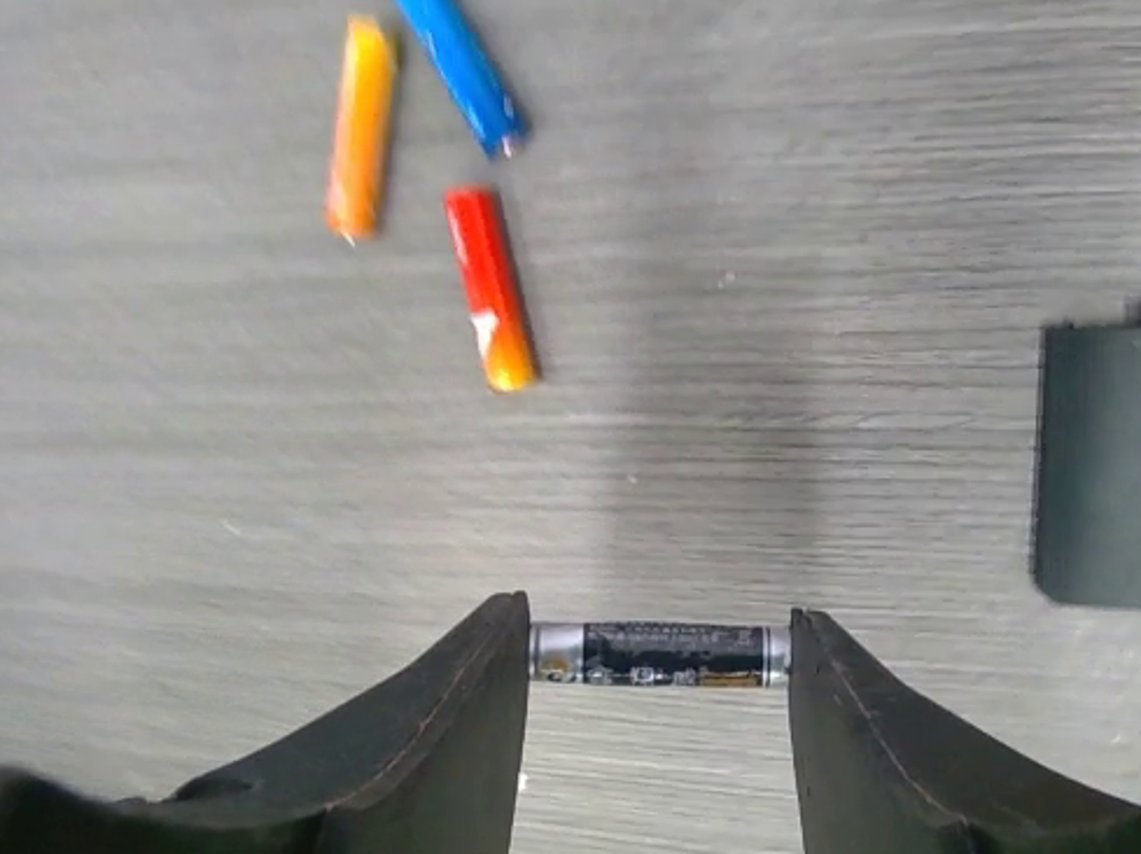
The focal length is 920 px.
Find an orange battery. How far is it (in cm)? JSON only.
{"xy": [477, 227], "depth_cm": 19.1}
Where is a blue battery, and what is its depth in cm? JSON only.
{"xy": [472, 80], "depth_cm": 18.4}
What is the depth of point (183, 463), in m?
0.23
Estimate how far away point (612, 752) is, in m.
0.22
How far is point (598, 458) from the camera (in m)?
0.21
